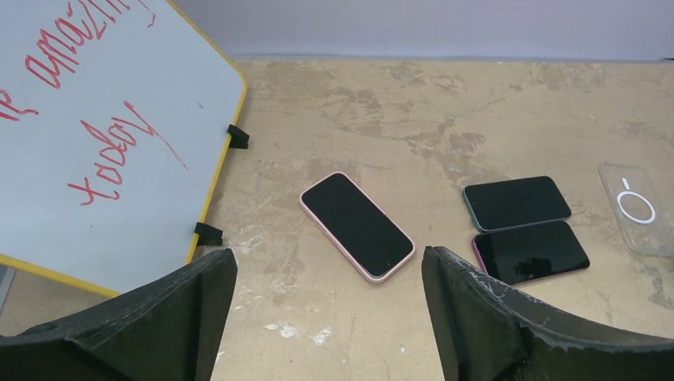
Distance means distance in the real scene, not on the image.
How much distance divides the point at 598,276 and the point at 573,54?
486 millimetres

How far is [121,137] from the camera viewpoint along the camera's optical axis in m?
0.374

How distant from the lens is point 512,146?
566mm

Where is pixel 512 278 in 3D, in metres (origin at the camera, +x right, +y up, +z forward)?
(0.211, -0.106, 0.439)

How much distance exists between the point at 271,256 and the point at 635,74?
766 mm

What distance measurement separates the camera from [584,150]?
1.881 feet

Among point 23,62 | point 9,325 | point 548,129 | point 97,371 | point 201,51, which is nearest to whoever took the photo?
point 97,371

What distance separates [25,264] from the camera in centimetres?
28.7

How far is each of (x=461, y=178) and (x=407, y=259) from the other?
0.161 m

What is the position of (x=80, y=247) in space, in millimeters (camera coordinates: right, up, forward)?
(-217, -48, 320)

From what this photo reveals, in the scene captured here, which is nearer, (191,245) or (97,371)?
(97,371)

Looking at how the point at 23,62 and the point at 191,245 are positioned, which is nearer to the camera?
the point at 23,62

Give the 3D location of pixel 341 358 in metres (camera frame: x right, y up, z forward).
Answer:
(0.005, -0.175, 0.385)

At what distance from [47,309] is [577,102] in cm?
81.1

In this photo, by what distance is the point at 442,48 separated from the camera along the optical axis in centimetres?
68.6

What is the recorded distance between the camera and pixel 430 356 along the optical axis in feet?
1.286

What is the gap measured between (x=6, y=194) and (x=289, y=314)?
265 millimetres

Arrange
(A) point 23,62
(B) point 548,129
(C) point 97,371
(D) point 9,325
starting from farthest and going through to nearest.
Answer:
(B) point 548,129
(D) point 9,325
(A) point 23,62
(C) point 97,371

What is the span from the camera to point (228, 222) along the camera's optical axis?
0.460 meters

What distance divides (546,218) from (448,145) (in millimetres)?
169

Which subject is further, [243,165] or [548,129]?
[548,129]

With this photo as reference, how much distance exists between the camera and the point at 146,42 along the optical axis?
16.67 inches

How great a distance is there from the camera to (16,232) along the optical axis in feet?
0.940
